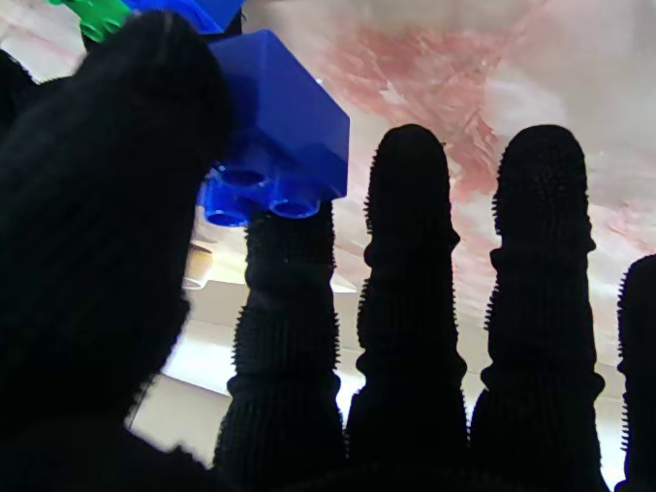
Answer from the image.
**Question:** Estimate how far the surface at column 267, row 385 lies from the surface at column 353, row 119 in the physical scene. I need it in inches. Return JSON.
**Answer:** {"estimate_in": 6}

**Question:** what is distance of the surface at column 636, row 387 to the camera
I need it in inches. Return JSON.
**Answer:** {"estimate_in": 5}

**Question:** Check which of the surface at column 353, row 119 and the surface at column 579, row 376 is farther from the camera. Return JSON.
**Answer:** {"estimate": "surface at column 353, row 119"}

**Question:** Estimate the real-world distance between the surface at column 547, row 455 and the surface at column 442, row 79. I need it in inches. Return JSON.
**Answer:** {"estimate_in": 5}

